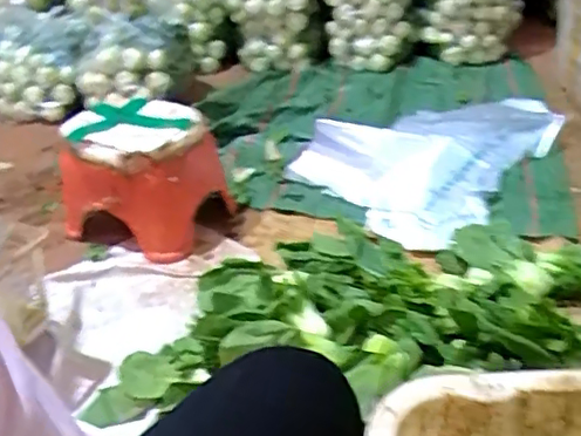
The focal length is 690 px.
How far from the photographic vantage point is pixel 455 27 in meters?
2.100

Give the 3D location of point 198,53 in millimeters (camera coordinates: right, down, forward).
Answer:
(-294, -526, 2200)

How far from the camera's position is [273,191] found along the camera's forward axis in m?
1.584

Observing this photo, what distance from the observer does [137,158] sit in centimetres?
128.7

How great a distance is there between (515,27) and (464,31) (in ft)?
0.828

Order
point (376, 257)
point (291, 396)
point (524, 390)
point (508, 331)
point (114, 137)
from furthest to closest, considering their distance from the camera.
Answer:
point (114, 137) > point (376, 257) > point (508, 331) > point (524, 390) > point (291, 396)

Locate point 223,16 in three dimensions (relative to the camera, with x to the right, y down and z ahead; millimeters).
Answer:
(-207, -618, 2116)

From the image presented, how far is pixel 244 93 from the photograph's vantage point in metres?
2.095

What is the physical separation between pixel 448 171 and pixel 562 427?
3.227 ft

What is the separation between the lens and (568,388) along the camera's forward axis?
1.863ft

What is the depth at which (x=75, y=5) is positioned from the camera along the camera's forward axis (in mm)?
2199

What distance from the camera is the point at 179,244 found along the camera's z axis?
133.0cm

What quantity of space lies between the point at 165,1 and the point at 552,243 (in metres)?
1.461

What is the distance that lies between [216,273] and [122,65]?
2.774ft

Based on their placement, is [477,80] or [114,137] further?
[477,80]

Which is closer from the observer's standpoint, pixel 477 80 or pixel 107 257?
pixel 107 257

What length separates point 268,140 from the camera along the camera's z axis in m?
1.730

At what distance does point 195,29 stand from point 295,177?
2.760 feet

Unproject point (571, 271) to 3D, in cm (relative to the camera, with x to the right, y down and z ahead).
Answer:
(46.9, 8.9, 114.9)

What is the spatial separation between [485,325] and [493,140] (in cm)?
84.0

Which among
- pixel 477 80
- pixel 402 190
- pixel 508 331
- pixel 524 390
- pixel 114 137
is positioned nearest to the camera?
pixel 524 390

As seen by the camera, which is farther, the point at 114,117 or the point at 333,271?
the point at 114,117

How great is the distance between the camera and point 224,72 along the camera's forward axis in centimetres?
213.1
